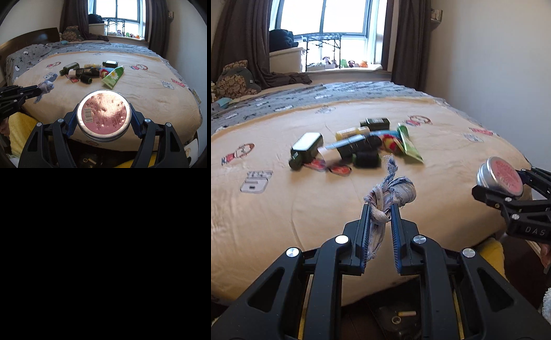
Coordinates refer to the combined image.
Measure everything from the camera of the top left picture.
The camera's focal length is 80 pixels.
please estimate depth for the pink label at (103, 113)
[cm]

Estimated at 8.1 cm.

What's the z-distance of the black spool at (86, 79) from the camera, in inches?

I'd estimate 11.2 in.

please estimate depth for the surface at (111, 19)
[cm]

Close to 154.2 cm.

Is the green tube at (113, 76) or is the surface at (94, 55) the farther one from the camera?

The surface at (94, 55), it's more distant.

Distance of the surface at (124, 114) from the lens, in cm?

Looks like 7.9 cm.

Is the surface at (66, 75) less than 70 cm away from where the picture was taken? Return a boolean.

True

